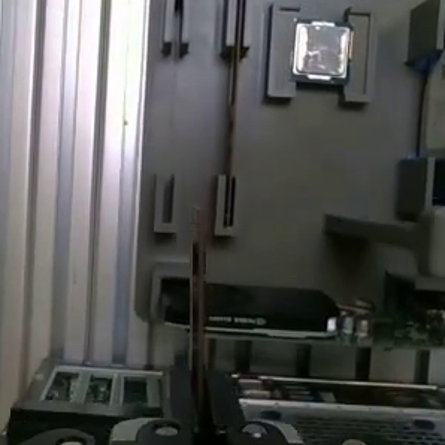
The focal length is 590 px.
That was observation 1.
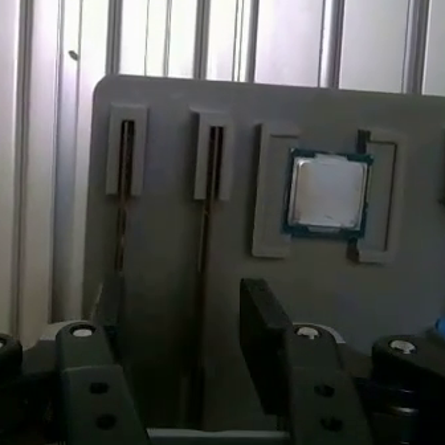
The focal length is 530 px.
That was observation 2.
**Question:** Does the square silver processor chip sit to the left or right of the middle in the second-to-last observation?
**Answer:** Right

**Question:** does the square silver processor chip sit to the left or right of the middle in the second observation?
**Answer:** Right

